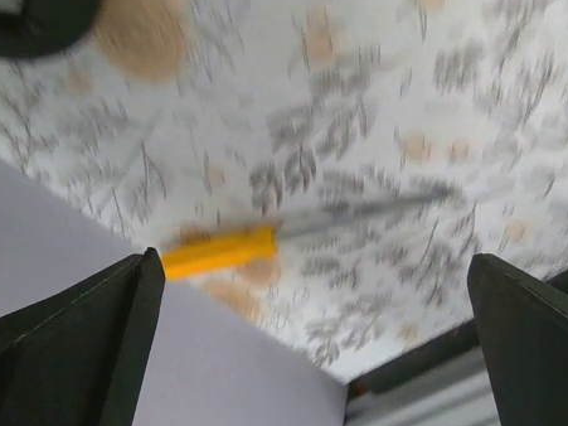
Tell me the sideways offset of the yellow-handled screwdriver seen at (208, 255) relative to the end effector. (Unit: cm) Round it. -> Left: 6cm.
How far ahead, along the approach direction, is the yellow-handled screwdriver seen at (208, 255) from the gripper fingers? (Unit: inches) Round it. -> About 3in.
